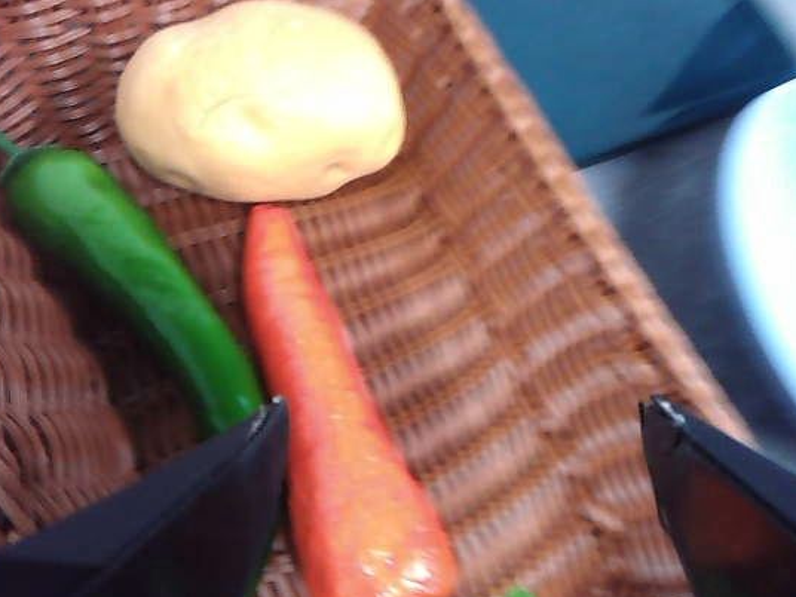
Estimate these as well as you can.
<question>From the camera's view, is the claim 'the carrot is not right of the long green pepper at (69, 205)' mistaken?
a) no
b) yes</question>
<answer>b</answer>
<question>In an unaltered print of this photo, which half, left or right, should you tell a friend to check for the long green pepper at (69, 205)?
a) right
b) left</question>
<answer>b</answer>
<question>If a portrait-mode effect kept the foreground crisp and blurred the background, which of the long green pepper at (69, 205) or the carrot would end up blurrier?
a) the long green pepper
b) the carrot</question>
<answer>a</answer>
